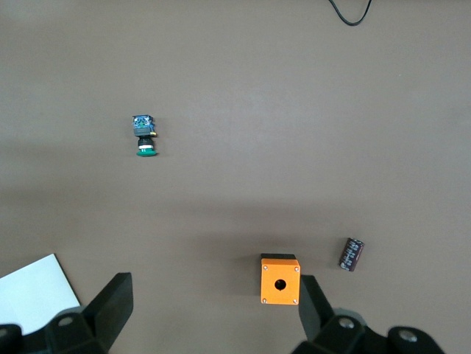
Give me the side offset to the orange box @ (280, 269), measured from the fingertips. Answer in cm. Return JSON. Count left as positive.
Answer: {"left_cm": -9.6}
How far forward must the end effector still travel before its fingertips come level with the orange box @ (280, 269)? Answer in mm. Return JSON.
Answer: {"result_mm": 358}
